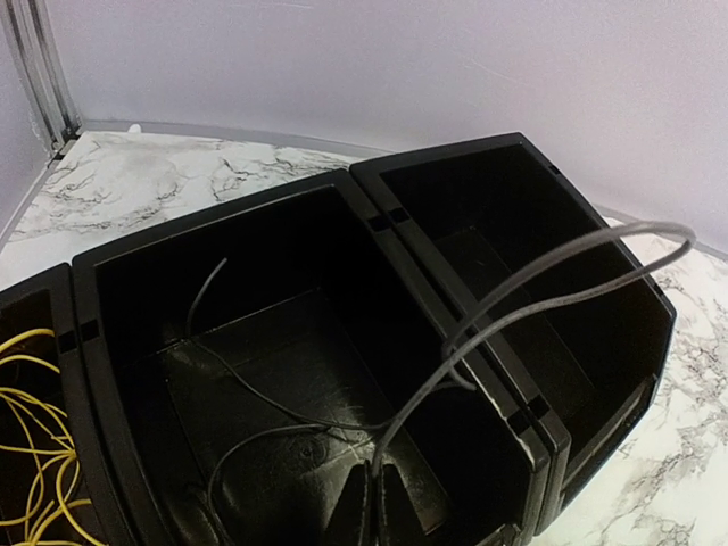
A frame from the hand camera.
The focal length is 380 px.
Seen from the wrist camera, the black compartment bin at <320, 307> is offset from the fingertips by 29 mm left.
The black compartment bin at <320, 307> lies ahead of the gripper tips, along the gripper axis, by 121 mm.
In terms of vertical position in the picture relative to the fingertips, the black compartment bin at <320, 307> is further up.
